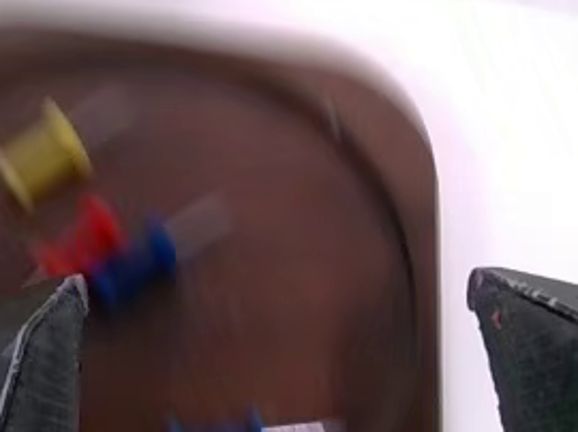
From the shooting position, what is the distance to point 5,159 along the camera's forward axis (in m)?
0.132

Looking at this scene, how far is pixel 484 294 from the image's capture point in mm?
105

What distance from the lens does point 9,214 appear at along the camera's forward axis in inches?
5.02

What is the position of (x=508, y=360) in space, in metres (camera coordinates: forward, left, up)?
(0.097, -0.024, -0.016)

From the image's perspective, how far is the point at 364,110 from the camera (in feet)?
0.499

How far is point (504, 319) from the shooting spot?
0.098 m

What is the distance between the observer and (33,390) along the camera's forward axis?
0.071 meters

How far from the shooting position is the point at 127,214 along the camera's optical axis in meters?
0.132

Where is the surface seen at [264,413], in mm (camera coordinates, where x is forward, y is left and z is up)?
(117, 4, -28)

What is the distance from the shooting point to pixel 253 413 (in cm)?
11.7

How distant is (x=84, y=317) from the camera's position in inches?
4.71

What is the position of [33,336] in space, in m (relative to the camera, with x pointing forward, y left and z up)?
(0.074, 0.023, -0.011)
